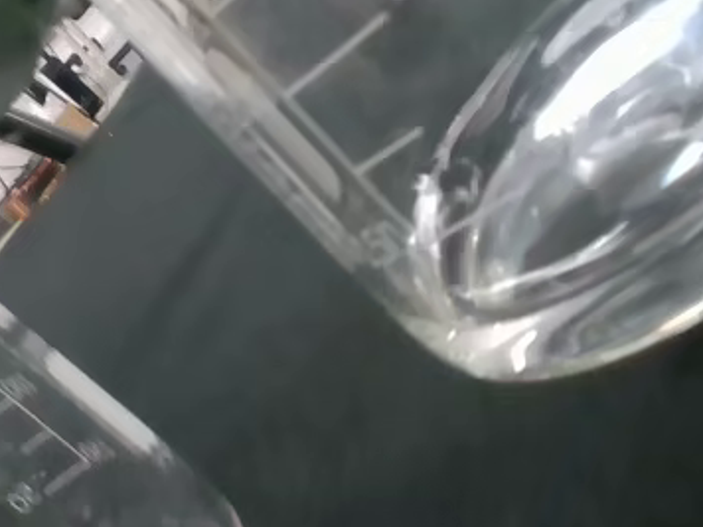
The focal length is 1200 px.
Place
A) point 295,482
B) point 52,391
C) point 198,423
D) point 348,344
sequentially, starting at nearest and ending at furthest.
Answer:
point 52,391, point 295,482, point 348,344, point 198,423

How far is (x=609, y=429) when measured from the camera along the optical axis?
141mm

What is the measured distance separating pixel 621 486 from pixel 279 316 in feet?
0.38

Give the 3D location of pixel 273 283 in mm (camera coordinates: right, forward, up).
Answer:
(-17, 257, -4)

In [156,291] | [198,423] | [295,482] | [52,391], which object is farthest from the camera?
[156,291]

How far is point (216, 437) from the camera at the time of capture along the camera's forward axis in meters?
0.22

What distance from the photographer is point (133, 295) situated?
33.0 cm

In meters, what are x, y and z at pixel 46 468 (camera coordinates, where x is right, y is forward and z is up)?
(-0.040, 0.157, -0.027)

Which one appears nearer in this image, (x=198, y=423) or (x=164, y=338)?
(x=198, y=423)

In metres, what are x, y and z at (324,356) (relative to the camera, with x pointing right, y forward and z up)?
(-0.005, 0.210, -0.016)

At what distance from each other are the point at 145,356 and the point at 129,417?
0.358 feet

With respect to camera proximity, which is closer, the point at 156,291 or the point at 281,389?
the point at 281,389

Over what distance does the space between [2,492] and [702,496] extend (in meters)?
0.09

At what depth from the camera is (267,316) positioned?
244 millimetres

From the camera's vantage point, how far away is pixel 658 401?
0.14m

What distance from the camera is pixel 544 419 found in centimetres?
15.1

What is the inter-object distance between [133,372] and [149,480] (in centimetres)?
11.5

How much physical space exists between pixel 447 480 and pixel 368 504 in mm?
14

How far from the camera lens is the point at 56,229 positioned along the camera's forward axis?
0.48 metres

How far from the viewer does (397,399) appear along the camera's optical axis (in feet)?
0.59

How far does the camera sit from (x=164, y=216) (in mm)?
371

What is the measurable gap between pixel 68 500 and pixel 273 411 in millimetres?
57
